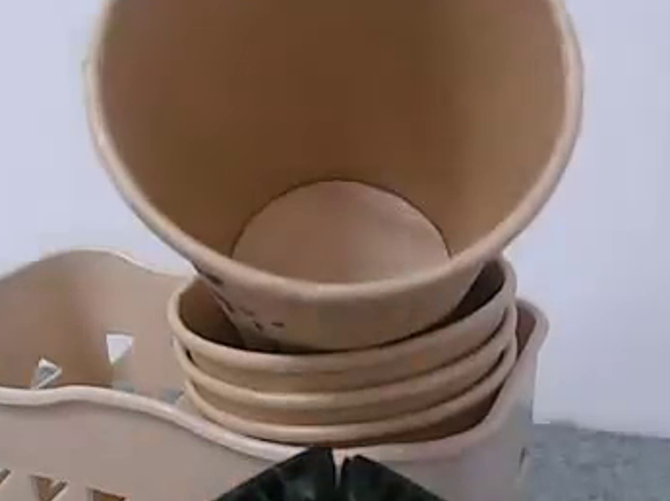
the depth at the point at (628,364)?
Approx. 47.6 cm
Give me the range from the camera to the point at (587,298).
Approx. 46.9 cm
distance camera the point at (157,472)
Approx. 19.7 cm
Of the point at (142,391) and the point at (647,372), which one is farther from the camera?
The point at (647,372)
